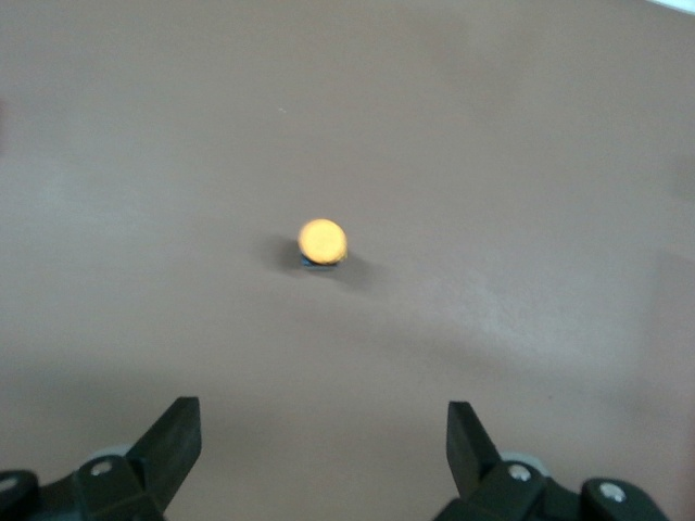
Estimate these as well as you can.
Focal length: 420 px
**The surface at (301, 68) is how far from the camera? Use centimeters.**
about 47 cm

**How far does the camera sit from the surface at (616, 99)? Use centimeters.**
about 51 cm

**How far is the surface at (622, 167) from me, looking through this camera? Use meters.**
about 0.49 m

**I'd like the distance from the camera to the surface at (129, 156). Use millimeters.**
about 440 mm

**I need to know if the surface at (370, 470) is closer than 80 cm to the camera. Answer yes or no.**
yes

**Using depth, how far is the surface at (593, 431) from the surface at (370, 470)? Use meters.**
about 0.24 m

